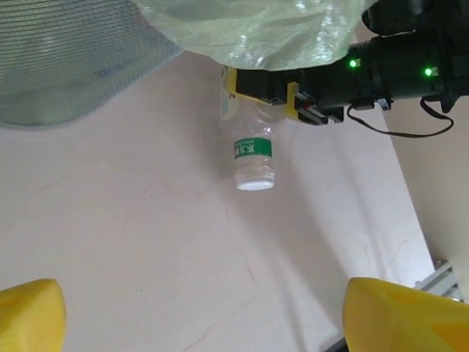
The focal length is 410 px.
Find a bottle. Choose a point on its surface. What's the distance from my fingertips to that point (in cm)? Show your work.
Where the fingertips would meet: at (203, 299), depth: about 9.4 cm
Bottle: at (250, 122), depth: about 43.3 cm
Forward = object depth - fingertip depth = 43.3 - 9.4 = 33.9 cm
Right of the fingertips: about 5.5 cm
Down from the fingertips: about -6.2 cm
Total distance = sqrt(forward^2 + right^2 + down^2) = sqrt(33.9^2 + 5.5^2 + (-6.2)^2) = 34.9 cm
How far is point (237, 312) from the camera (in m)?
0.433
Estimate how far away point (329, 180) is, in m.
0.600
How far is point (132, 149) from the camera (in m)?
0.414
